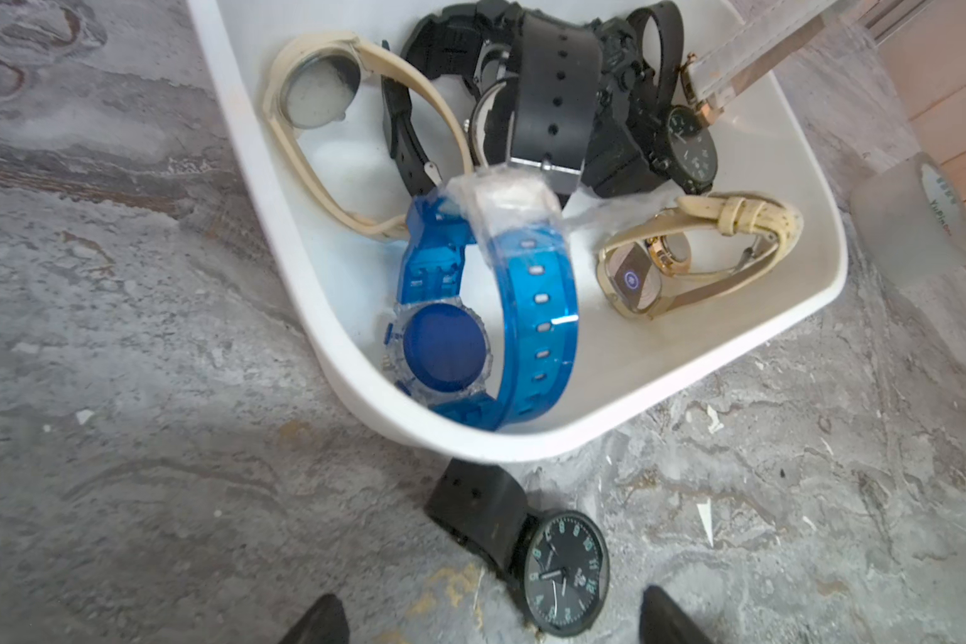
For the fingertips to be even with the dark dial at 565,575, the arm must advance 1.6 inches.
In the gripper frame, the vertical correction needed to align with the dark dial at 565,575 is 1.7 inches down.
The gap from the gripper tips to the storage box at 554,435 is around 1.5 inches.
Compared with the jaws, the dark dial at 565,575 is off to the right.
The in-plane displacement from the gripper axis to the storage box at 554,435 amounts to 0.5 inches right and 1.3 inches up.
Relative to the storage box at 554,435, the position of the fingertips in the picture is lower.
